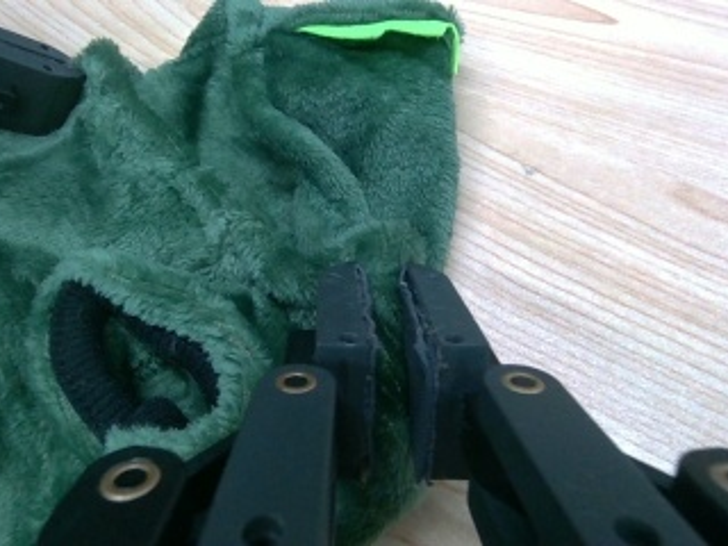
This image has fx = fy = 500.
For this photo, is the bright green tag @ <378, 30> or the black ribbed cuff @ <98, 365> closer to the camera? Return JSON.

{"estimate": "black ribbed cuff"}

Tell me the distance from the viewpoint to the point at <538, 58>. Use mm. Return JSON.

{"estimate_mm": 153}

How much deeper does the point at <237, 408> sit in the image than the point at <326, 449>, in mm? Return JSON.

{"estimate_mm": 23}

